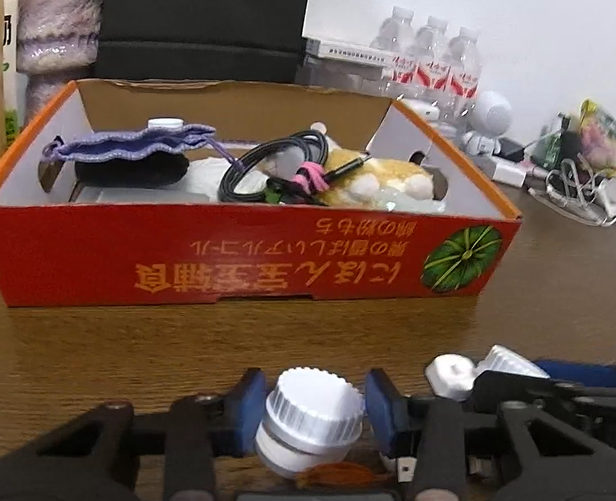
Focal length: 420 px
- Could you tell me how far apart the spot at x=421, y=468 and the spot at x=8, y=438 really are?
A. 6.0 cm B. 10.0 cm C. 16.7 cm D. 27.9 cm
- C. 16.7 cm
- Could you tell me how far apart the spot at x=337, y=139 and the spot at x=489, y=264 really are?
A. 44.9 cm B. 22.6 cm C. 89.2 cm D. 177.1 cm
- B. 22.6 cm
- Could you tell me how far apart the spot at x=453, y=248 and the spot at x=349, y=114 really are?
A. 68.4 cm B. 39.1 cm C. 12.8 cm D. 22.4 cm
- D. 22.4 cm
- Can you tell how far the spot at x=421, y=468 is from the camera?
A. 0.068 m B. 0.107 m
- A. 0.068 m
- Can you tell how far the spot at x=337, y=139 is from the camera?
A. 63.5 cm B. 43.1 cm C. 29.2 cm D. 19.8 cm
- B. 43.1 cm
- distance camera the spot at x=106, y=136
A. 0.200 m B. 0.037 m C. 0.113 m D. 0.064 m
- A. 0.200 m
